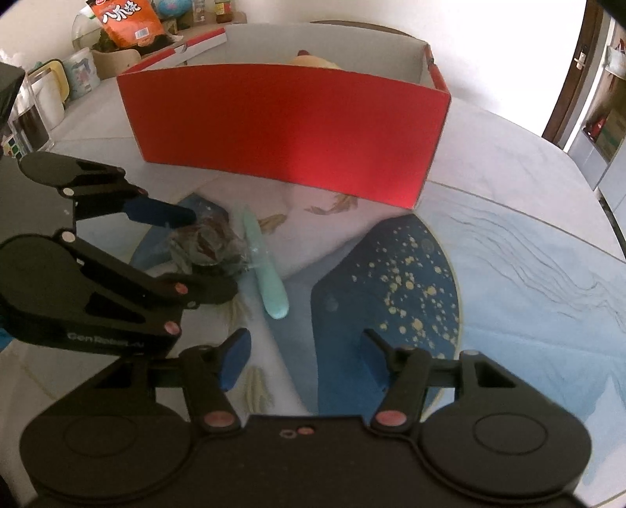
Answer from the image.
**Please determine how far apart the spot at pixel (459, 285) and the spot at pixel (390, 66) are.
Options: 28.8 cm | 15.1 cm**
28.8 cm

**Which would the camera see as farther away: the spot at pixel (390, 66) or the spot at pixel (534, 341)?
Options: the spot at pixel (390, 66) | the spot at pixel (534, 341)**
the spot at pixel (390, 66)

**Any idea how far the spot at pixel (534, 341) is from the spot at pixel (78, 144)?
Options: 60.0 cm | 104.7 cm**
60.0 cm

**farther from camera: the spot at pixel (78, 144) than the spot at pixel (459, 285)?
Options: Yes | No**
Yes

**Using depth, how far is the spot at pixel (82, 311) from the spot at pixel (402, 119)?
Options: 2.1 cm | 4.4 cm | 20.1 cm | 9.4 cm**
20.1 cm

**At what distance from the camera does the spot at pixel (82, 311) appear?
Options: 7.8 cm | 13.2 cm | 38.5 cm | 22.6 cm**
7.8 cm

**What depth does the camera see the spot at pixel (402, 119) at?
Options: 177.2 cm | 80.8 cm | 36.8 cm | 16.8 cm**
16.8 cm

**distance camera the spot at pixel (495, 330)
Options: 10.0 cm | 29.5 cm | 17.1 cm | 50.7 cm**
17.1 cm

